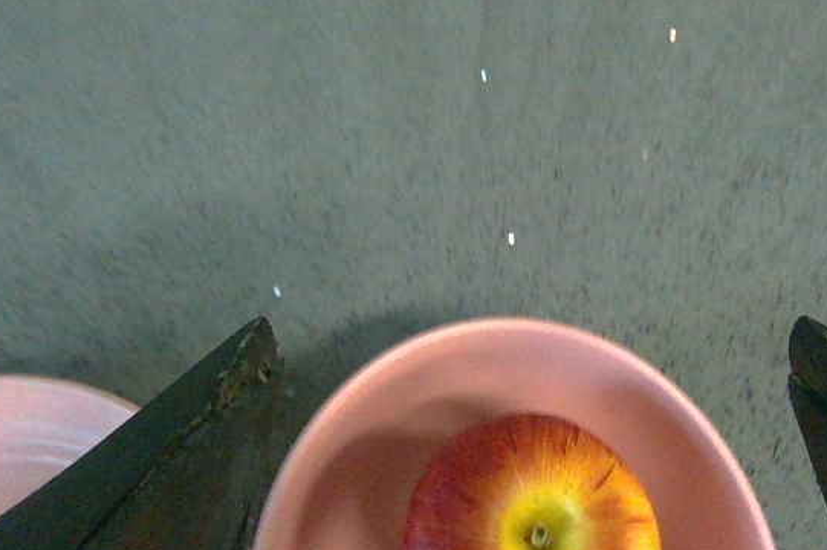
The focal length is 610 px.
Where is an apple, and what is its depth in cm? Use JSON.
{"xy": [523, 483], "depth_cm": 15.4}
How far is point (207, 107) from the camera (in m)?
0.313
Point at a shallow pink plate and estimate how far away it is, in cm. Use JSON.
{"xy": [42, 425], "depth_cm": 19.4}
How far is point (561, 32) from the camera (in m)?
0.371
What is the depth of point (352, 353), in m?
0.240
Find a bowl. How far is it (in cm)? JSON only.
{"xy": [381, 417], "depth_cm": 18.0}
